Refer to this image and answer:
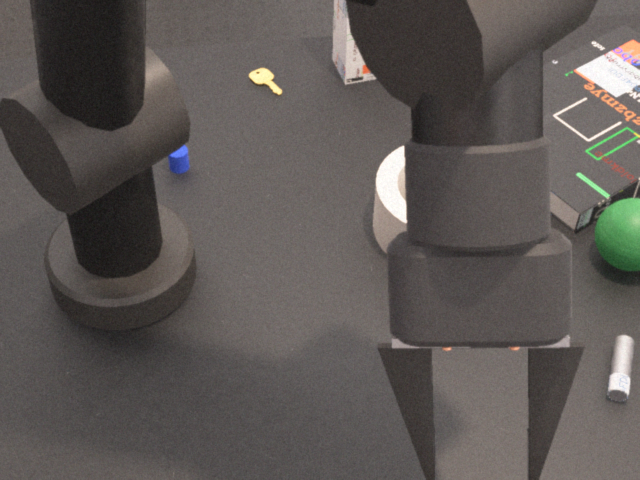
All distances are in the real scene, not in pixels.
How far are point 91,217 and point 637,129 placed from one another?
0.480 m

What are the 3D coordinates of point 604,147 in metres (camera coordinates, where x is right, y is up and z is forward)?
(0.244, 0.079, 0.867)

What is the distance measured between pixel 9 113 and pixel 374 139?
14.03 inches

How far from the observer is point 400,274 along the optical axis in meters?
0.511

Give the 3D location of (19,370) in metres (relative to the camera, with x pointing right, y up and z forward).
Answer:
(-0.216, -0.094, 0.728)

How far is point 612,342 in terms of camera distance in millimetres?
754

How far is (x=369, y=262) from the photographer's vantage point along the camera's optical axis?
0.805m

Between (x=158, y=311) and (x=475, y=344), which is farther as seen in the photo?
(x=158, y=311)

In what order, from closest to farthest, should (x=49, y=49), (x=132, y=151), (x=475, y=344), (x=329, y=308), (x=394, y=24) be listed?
(x=394, y=24)
(x=475, y=344)
(x=49, y=49)
(x=132, y=151)
(x=329, y=308)

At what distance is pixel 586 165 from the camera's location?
851 millimetres

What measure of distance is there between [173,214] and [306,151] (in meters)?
0.157

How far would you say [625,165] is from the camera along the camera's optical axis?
85.2 centimetres

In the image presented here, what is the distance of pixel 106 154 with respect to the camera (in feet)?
2.101

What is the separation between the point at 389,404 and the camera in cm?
71.3

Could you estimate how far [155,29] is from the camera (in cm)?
238.6

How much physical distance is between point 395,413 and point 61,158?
0.286 meters

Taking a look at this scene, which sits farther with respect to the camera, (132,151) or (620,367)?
(620,367)
